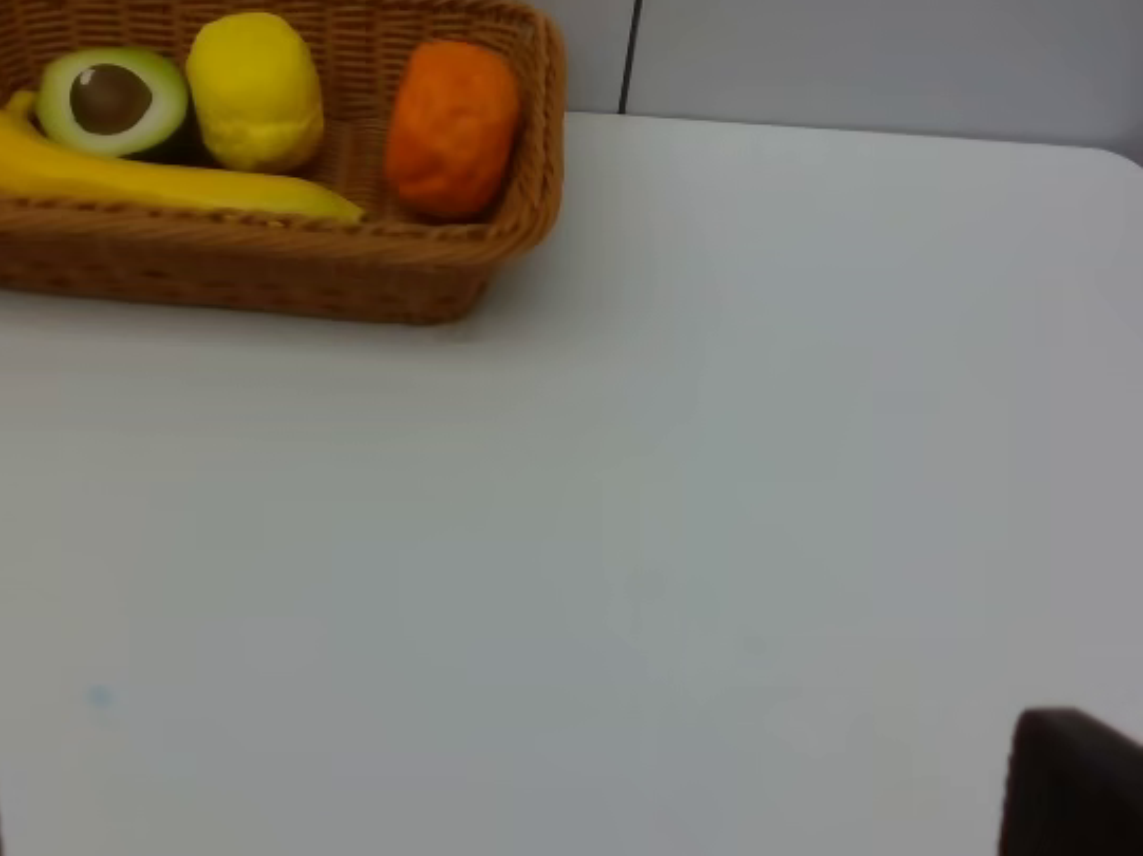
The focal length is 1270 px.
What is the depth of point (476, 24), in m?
0.62
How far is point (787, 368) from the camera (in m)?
0.55
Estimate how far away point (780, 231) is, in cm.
61.9
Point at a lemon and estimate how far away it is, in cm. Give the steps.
Position in the image: (248, 68)
Endpoints: (236, 16), (277, 172)
Apparent size = sqrt((277 - 236)**2 + (172 - 16)**2) = 161 px
Actual size ~ 7.2 cm
Distance from the camera = focal length * actual size / apparent size = 1270 * 7.2 / 161 = 56.8 cm
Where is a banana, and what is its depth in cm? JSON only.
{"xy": [9, 157], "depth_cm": 54.3}
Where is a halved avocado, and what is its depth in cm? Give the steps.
Position in the image: (113, 100)
Endpoints: (36, 103), (189, 103)
Apparent size = 189 - 36 = 153 px
Actual size ~ 7.0 cm
Distance from the camera = focal length * actual size / apparent size = 1270 * 7.0 / 153 = 58.1 cm
